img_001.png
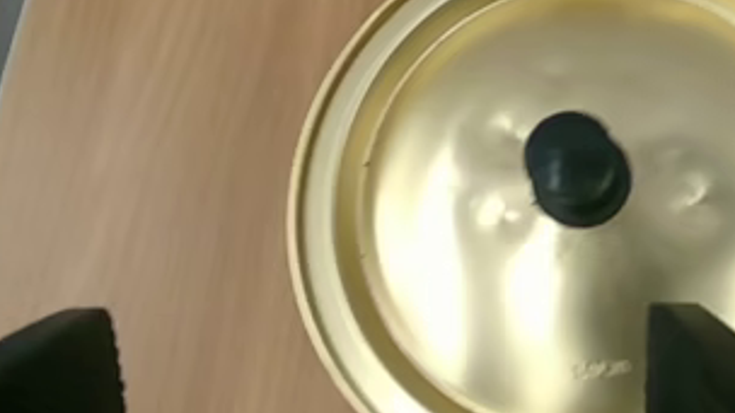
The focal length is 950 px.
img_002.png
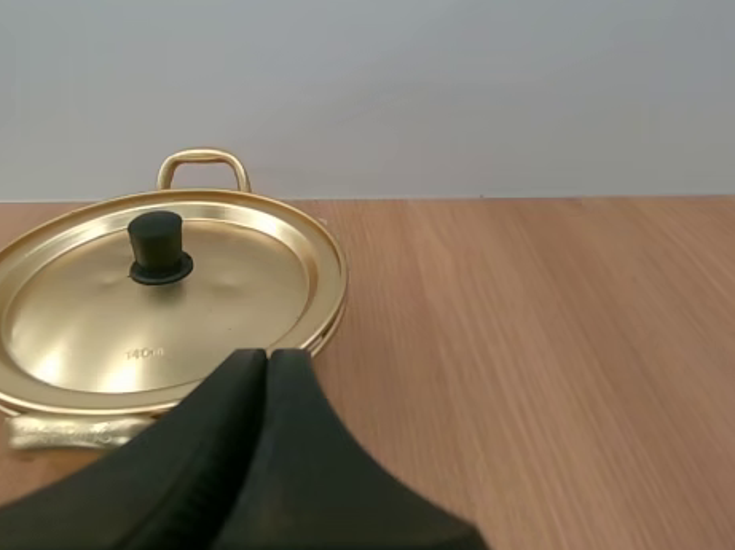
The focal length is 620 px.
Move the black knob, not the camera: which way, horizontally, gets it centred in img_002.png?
Right.
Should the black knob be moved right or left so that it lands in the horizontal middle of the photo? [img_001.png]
Left.
